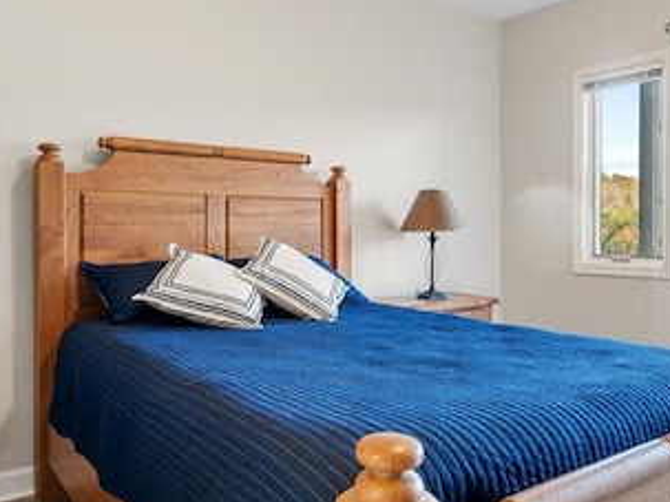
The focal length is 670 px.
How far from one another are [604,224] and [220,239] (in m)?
2.30

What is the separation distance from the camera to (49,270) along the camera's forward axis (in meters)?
2.58

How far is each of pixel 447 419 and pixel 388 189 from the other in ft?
8.90

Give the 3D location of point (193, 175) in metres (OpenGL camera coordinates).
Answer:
(-0.63, 0.34, -2.97)

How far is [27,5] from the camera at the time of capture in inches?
103

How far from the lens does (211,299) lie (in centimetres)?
242

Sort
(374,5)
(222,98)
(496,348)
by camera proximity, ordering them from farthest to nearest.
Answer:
(374,5)
(222,98)
(496,348)

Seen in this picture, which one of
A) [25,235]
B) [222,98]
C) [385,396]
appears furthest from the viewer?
[222,98]

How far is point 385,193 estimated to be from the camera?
3.83 metres

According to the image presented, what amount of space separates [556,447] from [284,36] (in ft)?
8.81

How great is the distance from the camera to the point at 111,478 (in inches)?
71.0

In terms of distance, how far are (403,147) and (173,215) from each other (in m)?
1.56

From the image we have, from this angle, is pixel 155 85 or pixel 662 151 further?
pixel 662 151

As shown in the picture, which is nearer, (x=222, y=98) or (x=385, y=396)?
(x=385, y=396)

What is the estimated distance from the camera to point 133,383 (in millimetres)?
1821

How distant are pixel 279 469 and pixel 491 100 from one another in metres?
3.68

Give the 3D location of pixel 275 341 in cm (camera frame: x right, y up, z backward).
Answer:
(-19, -28, -212)

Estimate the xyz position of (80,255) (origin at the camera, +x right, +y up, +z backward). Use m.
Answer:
(-1.03, -0.01, -2.68)

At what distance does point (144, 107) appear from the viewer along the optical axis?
293 cm

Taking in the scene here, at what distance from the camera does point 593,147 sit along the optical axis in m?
3.94

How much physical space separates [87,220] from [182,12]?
108cm

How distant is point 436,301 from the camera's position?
3.58 m
